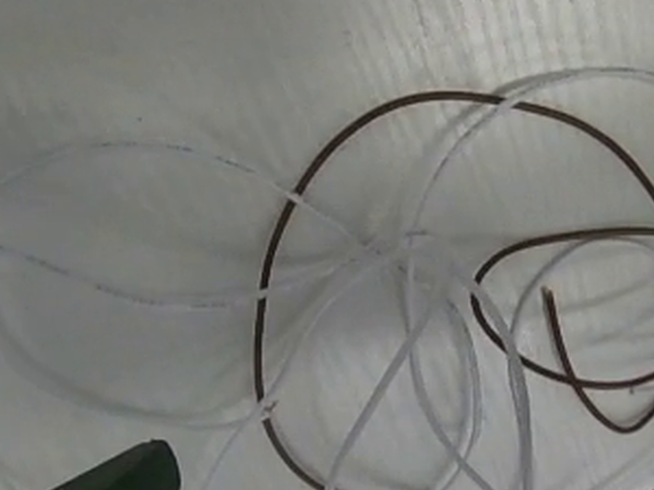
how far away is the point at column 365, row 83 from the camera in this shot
0.19 m

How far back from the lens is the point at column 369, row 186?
0.20 m

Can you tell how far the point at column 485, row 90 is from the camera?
0.19 m

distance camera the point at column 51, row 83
0.19 m

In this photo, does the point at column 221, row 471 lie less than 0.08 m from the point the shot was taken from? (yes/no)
no

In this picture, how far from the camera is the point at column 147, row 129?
0.19 m

